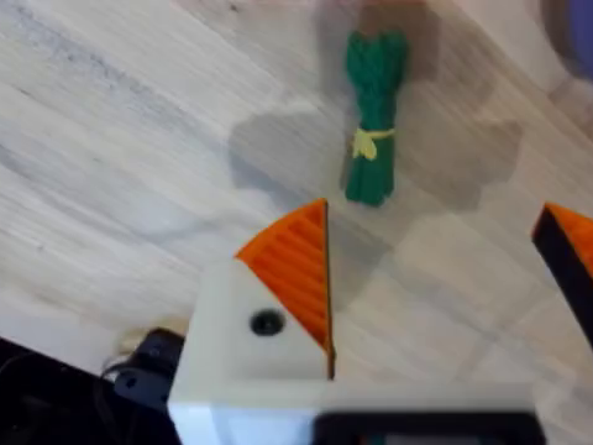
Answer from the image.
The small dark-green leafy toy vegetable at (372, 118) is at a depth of 25.3 cm.
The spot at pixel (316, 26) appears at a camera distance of 25.9 cm.
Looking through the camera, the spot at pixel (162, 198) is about 29.4 cm away.
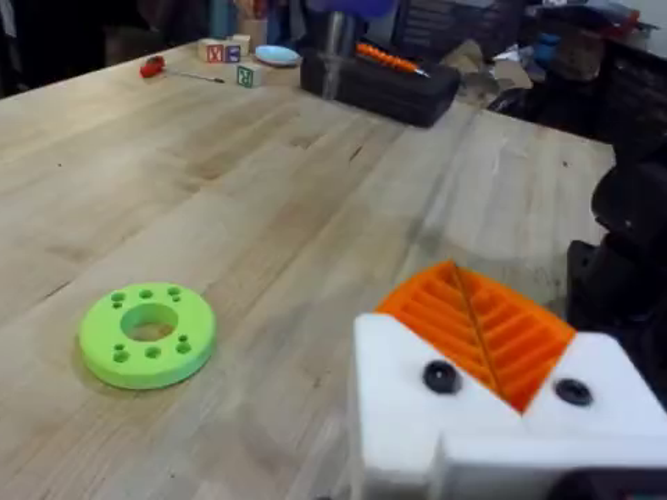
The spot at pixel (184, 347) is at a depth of 34.1 cm.
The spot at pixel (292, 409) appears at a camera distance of 33.5 cm.
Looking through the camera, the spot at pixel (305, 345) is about 38.4 cm away.
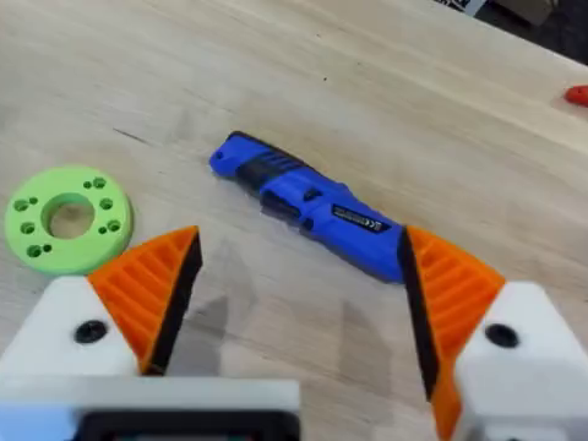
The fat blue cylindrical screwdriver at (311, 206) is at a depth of 37.0 cm.
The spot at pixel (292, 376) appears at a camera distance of 35.9 cm.
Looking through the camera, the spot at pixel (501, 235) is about 44.7 cm away.
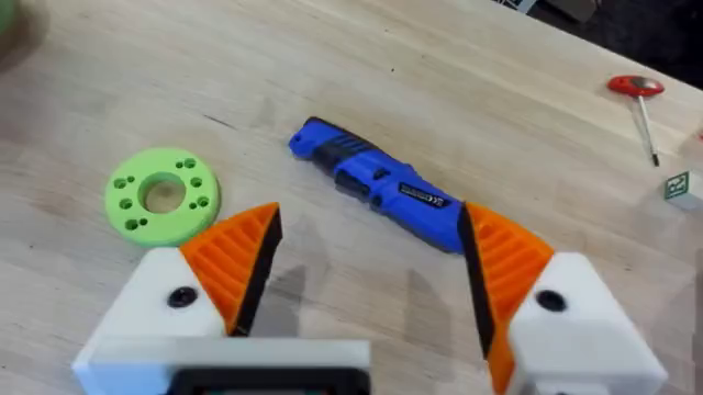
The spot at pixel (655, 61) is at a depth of 190.2 cm.
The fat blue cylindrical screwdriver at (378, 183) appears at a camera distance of 36.9 cm.
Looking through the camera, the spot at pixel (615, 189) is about 47.1 cm away.
